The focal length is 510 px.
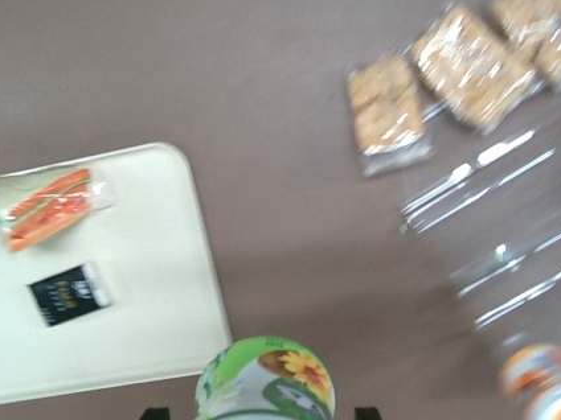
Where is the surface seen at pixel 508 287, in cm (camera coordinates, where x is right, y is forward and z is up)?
(24.8, 54.0, -8.4)

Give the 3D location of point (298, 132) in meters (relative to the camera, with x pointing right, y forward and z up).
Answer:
(0.019, 0.545, 0.081)

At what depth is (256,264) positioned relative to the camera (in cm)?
56.9

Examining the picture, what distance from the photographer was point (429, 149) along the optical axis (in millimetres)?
481

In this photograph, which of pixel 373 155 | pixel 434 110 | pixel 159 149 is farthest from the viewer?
pixel 159 149

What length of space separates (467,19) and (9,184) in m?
0.488

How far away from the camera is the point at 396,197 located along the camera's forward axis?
54.1 cm

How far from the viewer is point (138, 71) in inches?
21.87

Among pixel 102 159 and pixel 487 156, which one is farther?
pixel 102 159

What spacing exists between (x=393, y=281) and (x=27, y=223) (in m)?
0.379

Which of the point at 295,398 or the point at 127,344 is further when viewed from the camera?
the point at 127,344

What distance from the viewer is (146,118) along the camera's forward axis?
22.09 inches

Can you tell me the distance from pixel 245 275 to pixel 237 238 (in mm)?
43

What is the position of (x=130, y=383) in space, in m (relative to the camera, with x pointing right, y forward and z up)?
(-0.181, 0.602, -0.210)

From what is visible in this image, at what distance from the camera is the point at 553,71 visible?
45.6 cm

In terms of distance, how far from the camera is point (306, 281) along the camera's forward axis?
565mm

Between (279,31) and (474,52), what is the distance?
192mm

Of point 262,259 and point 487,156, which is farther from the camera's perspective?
point 262,259

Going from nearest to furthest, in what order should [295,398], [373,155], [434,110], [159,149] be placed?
[295,398]
[373,155]
[434,110]
[159,149]

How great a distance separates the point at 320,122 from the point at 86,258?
1.003ft

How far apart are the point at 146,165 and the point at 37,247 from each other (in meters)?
0.164

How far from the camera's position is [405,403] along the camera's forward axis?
0.570 metres

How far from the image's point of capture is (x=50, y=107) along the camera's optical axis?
571 millimetres
